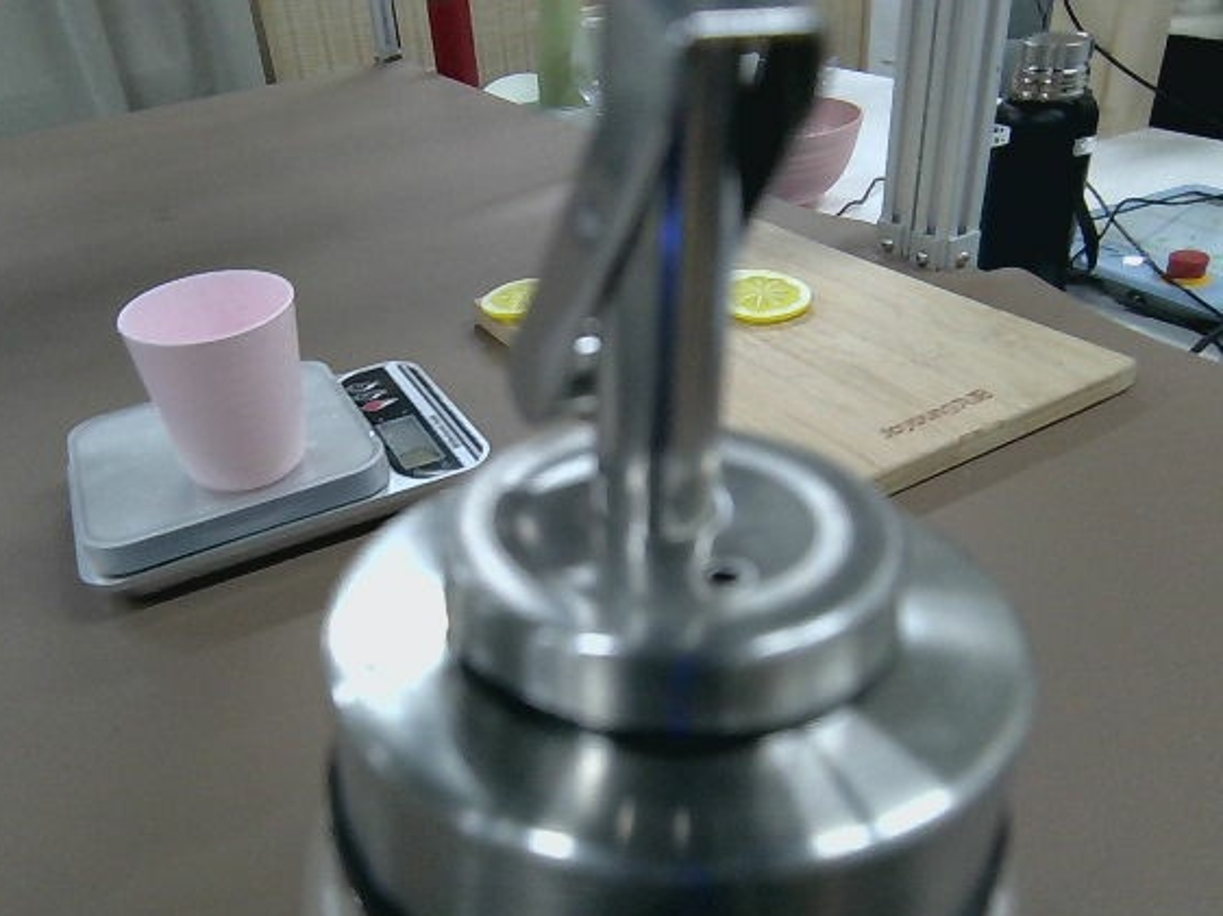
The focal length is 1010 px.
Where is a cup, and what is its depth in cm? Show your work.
Location: (253, 440)
Edge pixels: (202, 275), (224, 491)
Span in pixels = sqrt((224 - 202)^2 + (491 - 275)^2) = 217 px
Real span: about 10.3 cm
Depth = focal length * real span / span in pixels = 1010 * 10.3 / 217 = 47.9 cm
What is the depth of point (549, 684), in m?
0.19
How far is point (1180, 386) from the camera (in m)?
0.53
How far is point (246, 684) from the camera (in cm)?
41.9
